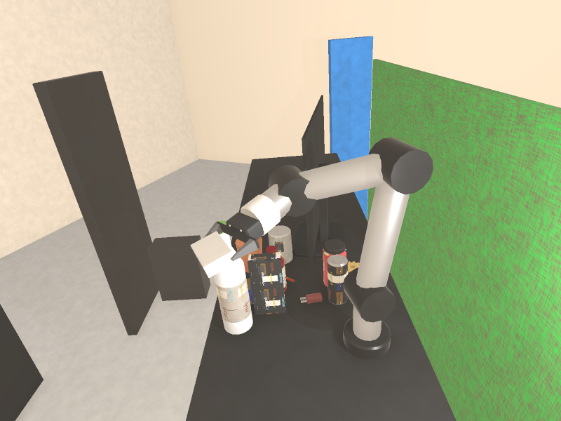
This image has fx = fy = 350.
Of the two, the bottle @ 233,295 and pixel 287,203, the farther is the bottle @ 233,295.
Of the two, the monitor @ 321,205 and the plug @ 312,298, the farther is the monitor.
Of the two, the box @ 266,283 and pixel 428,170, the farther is the box @ 266,283.
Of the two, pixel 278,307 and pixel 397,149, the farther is pixel 278,307.
